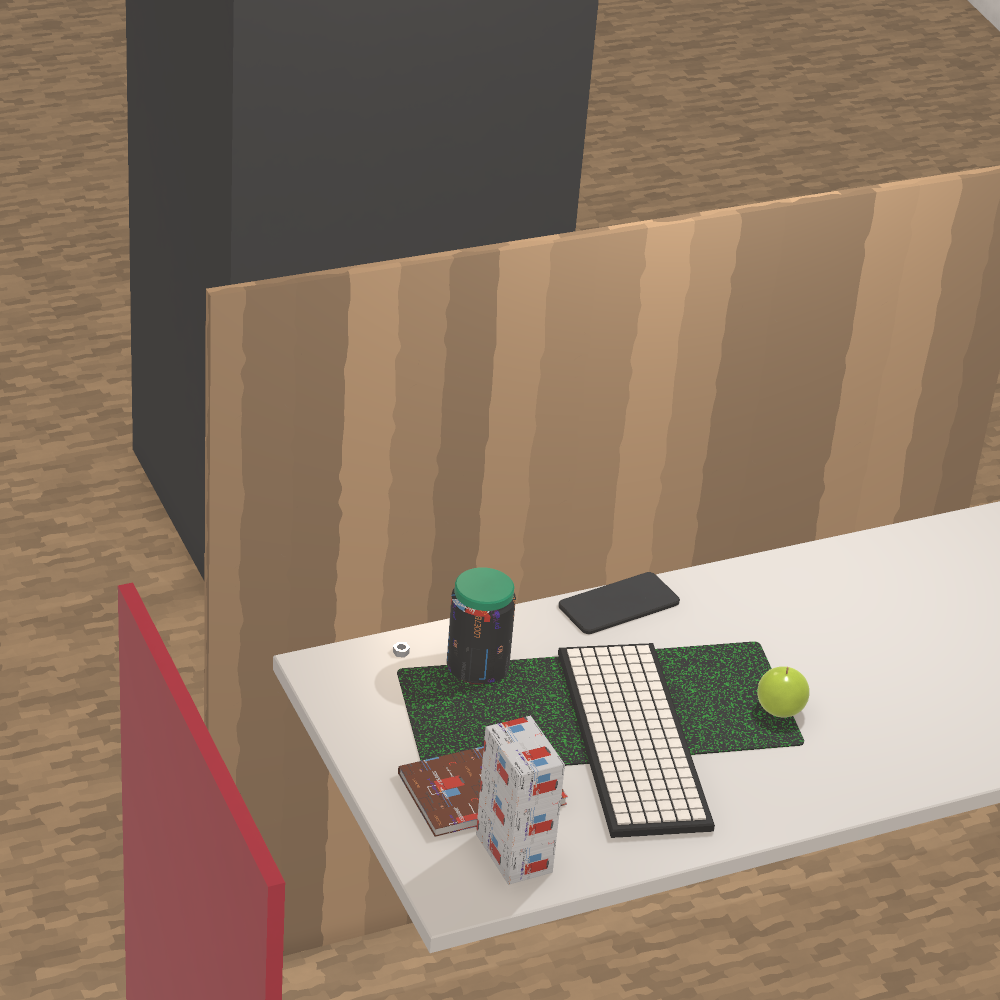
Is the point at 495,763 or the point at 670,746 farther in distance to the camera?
the point at 670,746

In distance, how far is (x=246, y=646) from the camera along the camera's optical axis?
3629 millimetres

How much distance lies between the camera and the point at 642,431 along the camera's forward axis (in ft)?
12.16

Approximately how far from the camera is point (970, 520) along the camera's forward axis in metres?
3.70

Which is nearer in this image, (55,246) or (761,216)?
(761,216)

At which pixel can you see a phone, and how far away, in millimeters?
(618, 602), 3467 millimeters

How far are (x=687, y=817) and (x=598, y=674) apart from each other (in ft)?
0.94

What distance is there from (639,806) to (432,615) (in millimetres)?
713

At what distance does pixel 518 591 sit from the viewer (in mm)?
3788

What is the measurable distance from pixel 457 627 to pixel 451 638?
0.096 feet

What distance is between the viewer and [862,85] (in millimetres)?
6783

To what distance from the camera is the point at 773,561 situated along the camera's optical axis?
3.58 meters

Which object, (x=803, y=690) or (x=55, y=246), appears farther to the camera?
(x=55, y=246)

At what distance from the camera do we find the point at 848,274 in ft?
12.13

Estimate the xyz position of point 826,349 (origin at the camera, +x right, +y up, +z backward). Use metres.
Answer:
(0.486, 0.224, -3.764)

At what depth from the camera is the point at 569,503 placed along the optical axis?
3.73 meters

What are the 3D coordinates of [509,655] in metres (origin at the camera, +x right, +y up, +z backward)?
(0.012, -0.204, -3.312)

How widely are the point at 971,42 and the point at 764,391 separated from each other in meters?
3.60

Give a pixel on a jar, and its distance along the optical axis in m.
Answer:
(481, 625), 3.247 m
